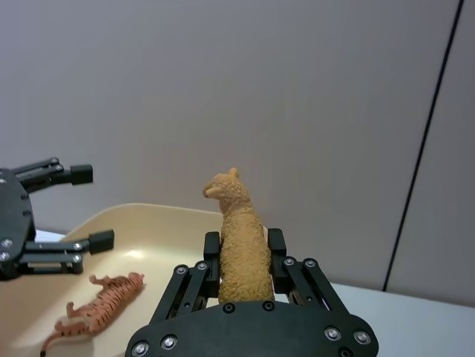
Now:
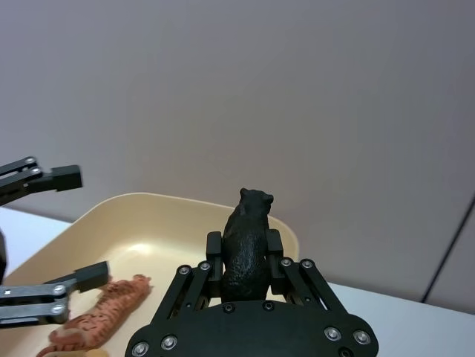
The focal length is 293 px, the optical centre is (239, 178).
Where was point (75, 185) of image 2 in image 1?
[87, 181]
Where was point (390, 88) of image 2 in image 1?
[334, 108]
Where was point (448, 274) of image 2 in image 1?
[401, 263]
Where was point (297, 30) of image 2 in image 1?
[261, 66]
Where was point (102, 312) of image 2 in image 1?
[103, 301]
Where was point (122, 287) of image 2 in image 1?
[120, 281]
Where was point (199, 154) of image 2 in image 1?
[187, 167]
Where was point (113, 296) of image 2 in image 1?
[112, 288]
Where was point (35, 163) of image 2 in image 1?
[58, 162]
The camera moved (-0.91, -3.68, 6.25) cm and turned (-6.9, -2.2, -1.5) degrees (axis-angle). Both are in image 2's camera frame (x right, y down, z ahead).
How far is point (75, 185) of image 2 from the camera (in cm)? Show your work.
Same point in image 1: (87, 181)
Lens distortion: small
Corrected for the turn = (87, 181) rotated by (6.9, 2.2, 1.5) degrees = (100, 142)
Disparity in y = 142 - 185 = -43 px
Pixels from centre = 142 - 178 = -36 px
Depth = (focal length * move down - pixels from centre * move ahead) / disparity = (293 * (-3.68) - (-36) * 6.25) / (-43) = (-1078.24 - (-225)) / (-43) = -853.24 / (-43) = 19.8 cm
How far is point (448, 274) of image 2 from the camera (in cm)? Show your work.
Same point in image 1: (401, 263)
Lens distortion: small
Corrected for the turn = (401, 263) rotated by (6.9, 2.2, 1.5) degrees = (409, 232)
Disparity in y = 232 - 274 = -42 px
Pixels from centre = 232 - 178 = 54 px
Depth = (focal length * move down - pixels from centre * move ahead) / disparity = (293 * (-3.68) - 54 * 6.25) / (-42) = (-1078.24 - 337.5) / (-42) = -1415.74 / (-42) = 33.7 cm
